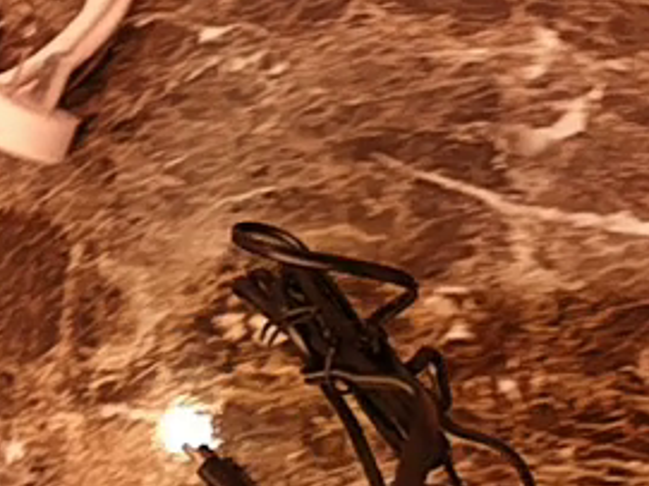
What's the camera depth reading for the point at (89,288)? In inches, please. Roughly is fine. 11
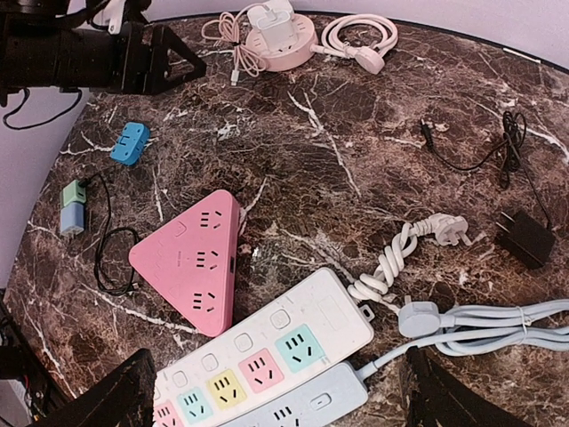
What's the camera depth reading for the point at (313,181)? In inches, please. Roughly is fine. 13
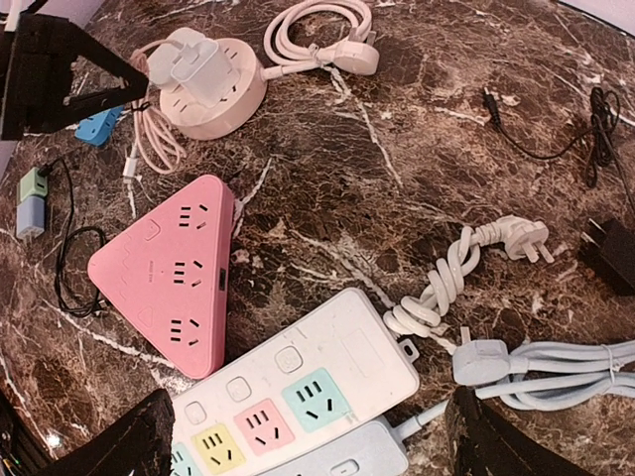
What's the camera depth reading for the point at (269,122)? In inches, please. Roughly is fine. 11
